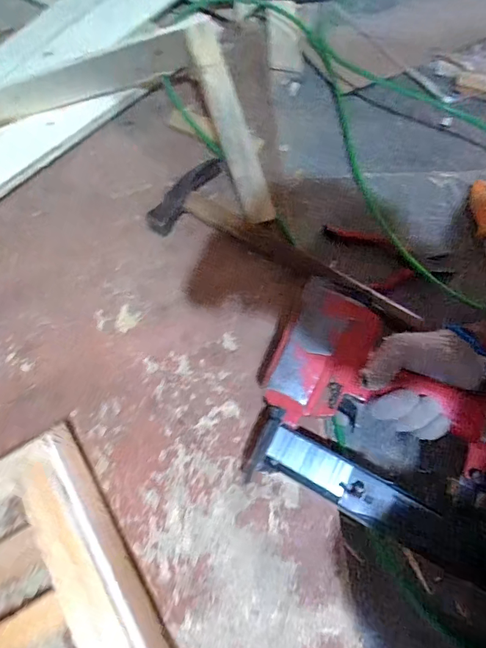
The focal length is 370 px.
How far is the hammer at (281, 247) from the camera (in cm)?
53.2
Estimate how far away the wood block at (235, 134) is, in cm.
53.0
